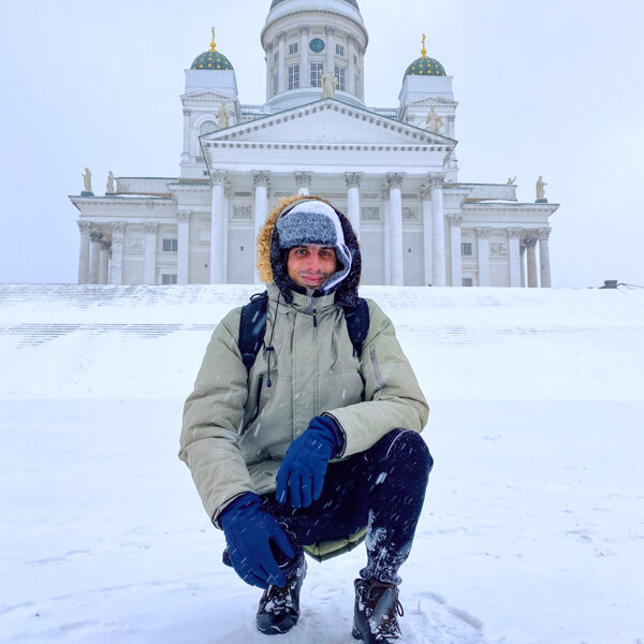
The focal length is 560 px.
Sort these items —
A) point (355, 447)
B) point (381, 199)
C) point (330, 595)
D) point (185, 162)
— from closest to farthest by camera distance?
1. point (355, 447)
2. point (330, 595)
3. point (381, 199)
4. point (185, 162)

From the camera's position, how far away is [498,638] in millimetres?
2031

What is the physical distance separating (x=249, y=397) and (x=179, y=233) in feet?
114

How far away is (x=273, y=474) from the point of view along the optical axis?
219cm

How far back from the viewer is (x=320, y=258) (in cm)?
238

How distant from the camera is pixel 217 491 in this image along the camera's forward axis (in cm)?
188

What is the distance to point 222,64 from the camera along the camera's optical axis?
4291cm

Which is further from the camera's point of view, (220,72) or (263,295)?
(220,72)

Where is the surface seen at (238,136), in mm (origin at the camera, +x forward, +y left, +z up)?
(30562, 4547, 10121)

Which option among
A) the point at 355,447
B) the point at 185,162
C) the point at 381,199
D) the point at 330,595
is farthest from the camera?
the point at 185,162

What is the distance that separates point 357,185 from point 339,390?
2974cm

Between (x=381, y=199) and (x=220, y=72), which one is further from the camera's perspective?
(x=220, y=72)

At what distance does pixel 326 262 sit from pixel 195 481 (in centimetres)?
102

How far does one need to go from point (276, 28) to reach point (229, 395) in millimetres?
47605

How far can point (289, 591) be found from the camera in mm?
2160

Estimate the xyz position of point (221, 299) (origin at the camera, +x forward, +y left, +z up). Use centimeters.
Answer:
(1902, 341, 75)

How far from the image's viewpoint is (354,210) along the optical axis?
30344mm

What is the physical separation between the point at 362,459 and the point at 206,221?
35.3m

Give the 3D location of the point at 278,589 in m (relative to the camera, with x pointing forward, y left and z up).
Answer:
(2.15, 0.17, -1.03)

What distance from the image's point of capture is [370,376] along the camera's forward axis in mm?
2275

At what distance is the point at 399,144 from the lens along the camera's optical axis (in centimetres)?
3094

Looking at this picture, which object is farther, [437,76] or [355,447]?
[437,76]

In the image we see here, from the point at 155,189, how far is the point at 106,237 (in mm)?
5511
